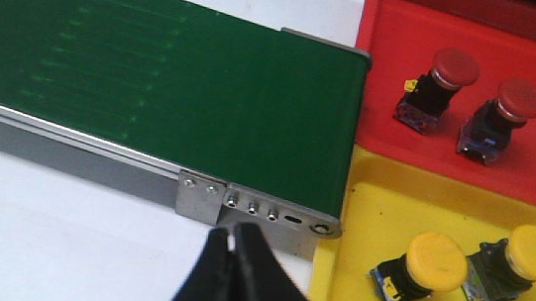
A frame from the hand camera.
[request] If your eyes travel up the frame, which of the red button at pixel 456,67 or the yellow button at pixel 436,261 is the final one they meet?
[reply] the red button
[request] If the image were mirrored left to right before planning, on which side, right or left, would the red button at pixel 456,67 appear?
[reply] left
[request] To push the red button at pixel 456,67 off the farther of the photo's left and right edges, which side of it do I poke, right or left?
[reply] right
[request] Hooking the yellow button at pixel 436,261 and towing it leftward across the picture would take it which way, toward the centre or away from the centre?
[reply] toward the centre
